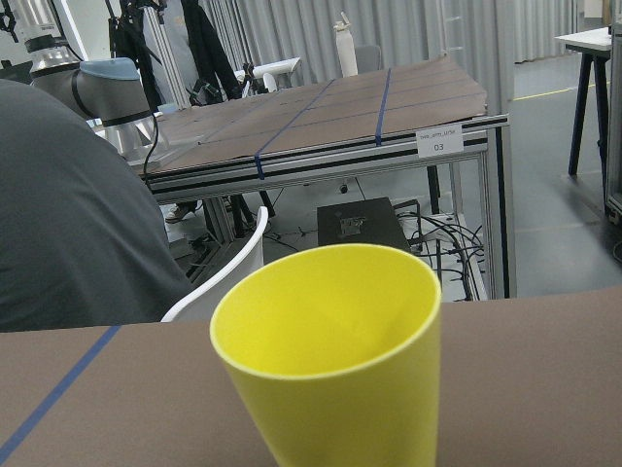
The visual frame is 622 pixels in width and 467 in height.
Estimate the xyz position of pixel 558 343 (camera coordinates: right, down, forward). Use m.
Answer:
(0.127, 0.056, 0.231)

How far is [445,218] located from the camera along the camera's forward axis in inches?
82.96

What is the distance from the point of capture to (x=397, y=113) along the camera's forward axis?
100.4 centimetres

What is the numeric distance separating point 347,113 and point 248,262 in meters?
0.642

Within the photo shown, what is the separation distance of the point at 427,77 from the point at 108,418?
1.416 m

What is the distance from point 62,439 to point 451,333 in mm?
223

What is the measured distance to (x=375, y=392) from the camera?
5.09 inches

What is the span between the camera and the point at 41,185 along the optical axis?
0.587m

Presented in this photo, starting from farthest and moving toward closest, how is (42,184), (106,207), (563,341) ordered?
(106,207) > (42,184) > (563,341)

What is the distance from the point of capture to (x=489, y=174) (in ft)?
2.775

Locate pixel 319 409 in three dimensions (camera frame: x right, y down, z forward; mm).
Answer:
(2, 50, 130)

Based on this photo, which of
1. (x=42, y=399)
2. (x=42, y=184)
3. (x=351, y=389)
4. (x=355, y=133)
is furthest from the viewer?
(x=355, y=133)

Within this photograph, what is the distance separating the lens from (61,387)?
0.939 feet

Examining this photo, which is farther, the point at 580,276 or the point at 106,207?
the point at 580,276

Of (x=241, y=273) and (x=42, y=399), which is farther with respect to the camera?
(x=241, y=273)

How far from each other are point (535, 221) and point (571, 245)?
0.280 m

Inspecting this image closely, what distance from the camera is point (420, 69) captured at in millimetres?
1674

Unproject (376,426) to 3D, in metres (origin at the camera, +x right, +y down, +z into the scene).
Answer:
(0.020, 0.057, 0.134)

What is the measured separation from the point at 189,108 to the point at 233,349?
2.192 metres

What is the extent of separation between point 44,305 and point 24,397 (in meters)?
0.325

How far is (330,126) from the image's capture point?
40.55 inches

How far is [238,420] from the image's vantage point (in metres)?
0.233
